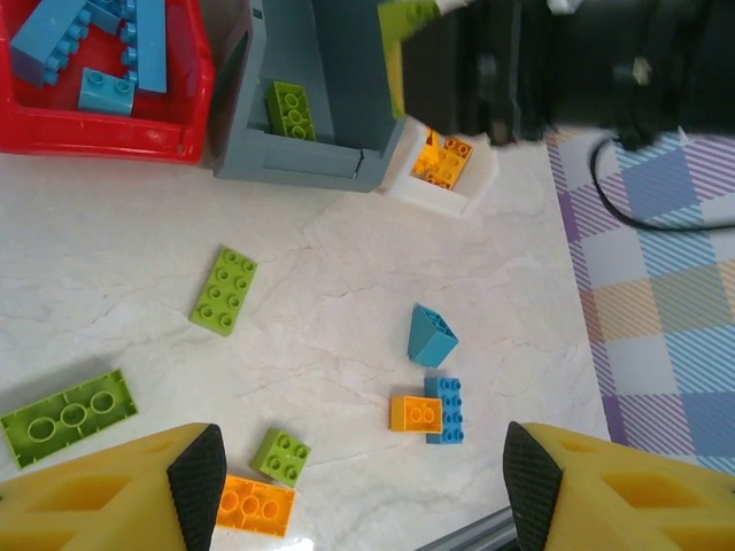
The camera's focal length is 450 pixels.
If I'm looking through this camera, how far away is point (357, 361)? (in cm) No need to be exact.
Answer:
42 cm
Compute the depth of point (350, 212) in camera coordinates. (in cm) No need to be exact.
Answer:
45 cm
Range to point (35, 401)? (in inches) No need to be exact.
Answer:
11 in
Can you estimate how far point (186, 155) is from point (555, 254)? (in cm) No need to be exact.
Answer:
55 cm
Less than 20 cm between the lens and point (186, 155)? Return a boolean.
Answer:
False
